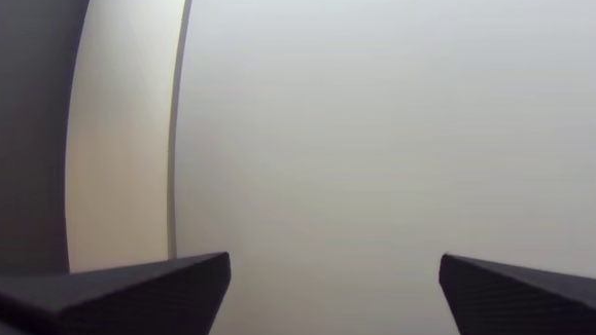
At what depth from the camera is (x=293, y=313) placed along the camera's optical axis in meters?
0.702

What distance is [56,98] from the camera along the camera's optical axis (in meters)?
1.017

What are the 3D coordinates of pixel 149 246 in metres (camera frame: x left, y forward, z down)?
(0.401, 0.880, 0.208)

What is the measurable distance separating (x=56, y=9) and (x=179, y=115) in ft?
2.372

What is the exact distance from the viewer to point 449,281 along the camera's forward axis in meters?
0.097

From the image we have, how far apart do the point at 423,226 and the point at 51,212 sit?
1.167m

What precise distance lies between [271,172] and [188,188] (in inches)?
8.95

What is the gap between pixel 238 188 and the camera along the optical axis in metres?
0.766

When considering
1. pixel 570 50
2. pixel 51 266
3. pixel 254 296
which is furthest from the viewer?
pixel 51 266

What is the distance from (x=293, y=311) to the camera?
70.3 cm

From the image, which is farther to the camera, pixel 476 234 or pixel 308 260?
pixel 308 260

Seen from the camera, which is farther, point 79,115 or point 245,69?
point 79,115

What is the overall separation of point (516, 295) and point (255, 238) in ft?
2.317

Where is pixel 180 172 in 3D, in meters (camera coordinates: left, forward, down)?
(0.287, 0.834, 0.011)

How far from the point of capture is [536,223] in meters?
0.529

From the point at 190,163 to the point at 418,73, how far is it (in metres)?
0.545

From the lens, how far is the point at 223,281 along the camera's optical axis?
101 mm

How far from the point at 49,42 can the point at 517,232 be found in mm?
1438

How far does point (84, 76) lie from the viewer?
1038mm

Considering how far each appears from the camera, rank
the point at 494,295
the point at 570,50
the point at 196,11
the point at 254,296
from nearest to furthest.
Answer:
1. the point at 494,295
2. the point at 570,50
3. the point at 254,296
4. the point at 196,11

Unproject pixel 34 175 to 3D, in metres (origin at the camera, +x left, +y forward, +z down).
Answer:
(0.892, 0.954, 0.021)

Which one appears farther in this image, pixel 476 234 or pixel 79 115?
pixel 79 115

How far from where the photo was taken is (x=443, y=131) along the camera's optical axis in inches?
23.77
